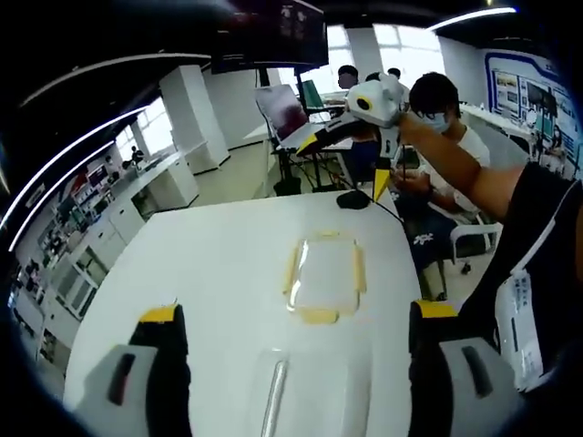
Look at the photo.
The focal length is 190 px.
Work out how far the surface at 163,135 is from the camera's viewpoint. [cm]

I'd estimate 409.0 cm.

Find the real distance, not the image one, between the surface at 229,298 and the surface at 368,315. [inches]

Approximately 11.7 in.

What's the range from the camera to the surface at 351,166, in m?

The depth is 1.801 m.

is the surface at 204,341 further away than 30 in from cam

No

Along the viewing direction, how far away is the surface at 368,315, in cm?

About 29.5 cm.

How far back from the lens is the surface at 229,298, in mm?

Looks like 390 mm.

